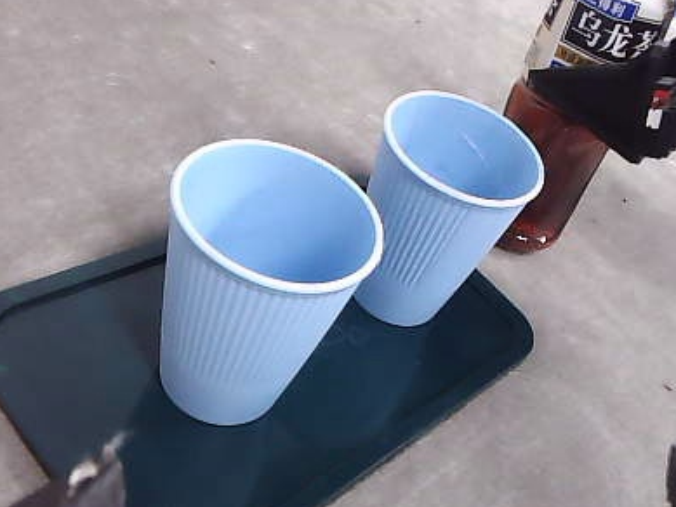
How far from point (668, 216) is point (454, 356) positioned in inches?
11.34

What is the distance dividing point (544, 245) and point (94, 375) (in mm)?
309

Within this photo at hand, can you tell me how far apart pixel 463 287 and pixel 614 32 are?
0.558 ft

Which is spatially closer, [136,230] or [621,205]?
[136,230]

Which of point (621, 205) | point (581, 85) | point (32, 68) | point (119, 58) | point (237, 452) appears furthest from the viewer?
point (621, 205)

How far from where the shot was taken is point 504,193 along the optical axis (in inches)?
16.18

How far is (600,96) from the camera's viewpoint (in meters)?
0.43

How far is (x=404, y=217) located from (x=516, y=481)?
148 mm

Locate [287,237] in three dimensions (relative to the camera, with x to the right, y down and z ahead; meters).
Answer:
(-0.023, -0.008, 0.368)

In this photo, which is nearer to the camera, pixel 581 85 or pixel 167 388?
pixel 167 388

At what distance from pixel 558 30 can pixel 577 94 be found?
38 millimetres

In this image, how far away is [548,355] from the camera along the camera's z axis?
47.0 cm

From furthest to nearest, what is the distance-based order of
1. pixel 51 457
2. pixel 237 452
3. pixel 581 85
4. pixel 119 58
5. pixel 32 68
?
1. pixel 119 58
2. pixel 32 68
3. pixel 581 85
4. pixel 237 452
5. pixel 51 457

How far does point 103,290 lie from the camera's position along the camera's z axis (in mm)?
403

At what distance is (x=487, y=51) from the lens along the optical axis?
0.73 m

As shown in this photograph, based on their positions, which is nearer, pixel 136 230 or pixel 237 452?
pixel 237 452

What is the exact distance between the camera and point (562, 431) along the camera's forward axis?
43.0 cm

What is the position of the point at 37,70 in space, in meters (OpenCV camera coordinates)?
(-0.185, -0.113, 0.511)

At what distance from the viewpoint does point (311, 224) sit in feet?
1.18

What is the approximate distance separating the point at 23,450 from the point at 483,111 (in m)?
0.28

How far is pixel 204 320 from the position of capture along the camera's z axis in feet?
1.02

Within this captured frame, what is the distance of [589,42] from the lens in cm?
43.0

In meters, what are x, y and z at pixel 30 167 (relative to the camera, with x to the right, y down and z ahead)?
(-0.167, -0.047, 0.450)
